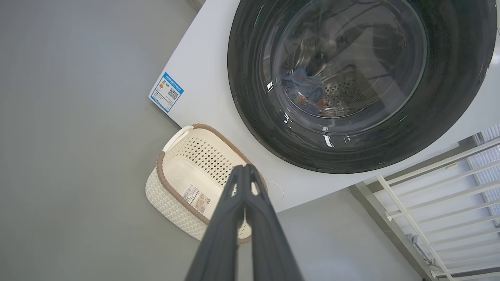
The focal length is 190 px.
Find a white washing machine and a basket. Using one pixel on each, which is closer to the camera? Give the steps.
White washing machine: pixel (346, 86), depth ≈ 44.2 cm
Basket: pixel (198, 157), depth ≈ 56.8 cm
Depths: 44.2 < 56.8
Closer: white washing machine
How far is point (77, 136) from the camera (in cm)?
41.0
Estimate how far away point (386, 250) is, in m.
1.36
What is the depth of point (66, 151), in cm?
38.3
